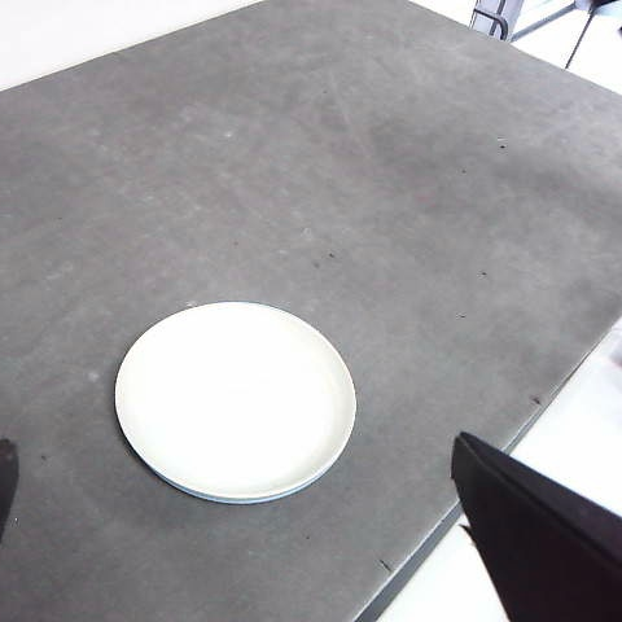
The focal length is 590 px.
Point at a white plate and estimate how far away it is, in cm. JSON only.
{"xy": [235, 395], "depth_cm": 52.1}
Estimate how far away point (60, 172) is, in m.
0.718
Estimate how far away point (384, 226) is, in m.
0.682
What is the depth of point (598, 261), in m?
0.662
